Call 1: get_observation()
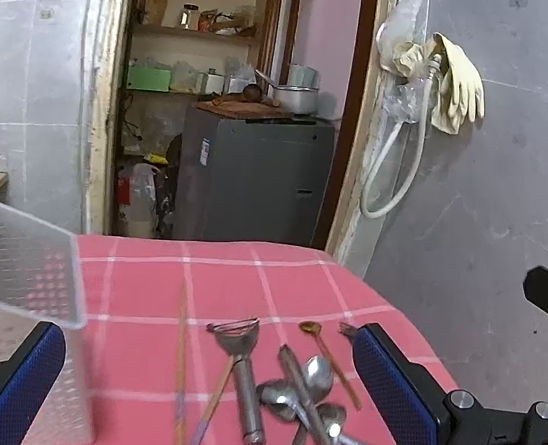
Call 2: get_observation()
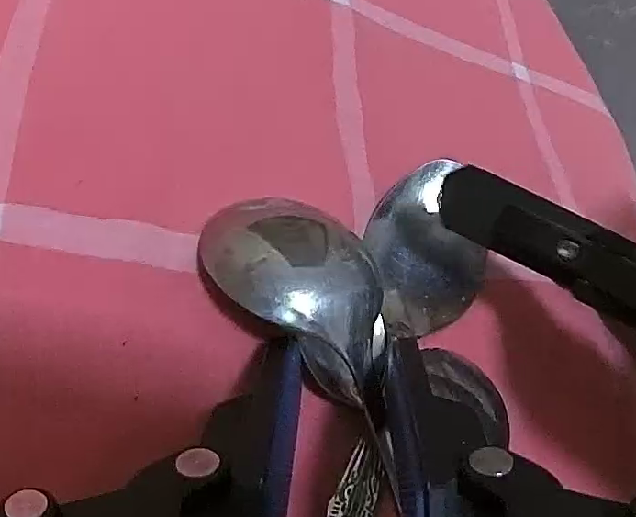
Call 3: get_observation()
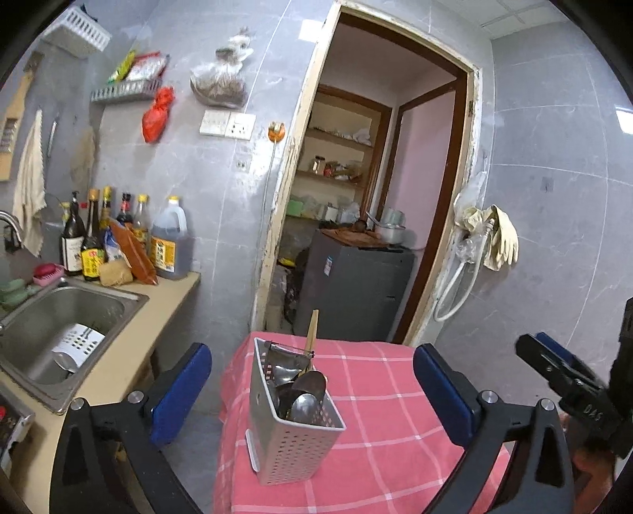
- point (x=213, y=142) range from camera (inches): 25.0
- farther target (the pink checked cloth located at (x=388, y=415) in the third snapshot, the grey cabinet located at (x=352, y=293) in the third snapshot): grey cabinet
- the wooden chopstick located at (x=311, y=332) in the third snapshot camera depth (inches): 11.3
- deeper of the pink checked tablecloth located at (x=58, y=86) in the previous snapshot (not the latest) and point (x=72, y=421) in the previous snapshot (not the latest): pink checked tablecloth located at (x=58, y=86) in the previous snapshot (not the latest)
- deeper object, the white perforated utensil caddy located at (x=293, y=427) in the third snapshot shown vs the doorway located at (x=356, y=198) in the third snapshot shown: doorway
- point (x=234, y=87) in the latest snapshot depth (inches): 20.5
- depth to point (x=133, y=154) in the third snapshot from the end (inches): 75.3
